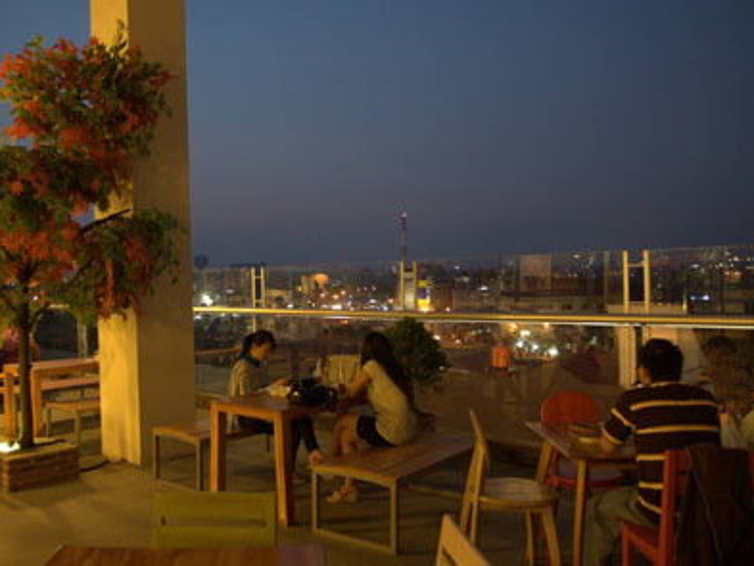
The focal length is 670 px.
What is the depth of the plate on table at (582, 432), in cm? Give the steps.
Endpoints: (567, 429), (600, 430)
Actual size ~ 17.0 cm
Apparent size = sqrt((600 - 567)**2 + (430 - 429)**2) = 33 px
Distance from the camera = focal length * actual size / apparent size = 670 * 17.0 / 33 = 345.2 cm
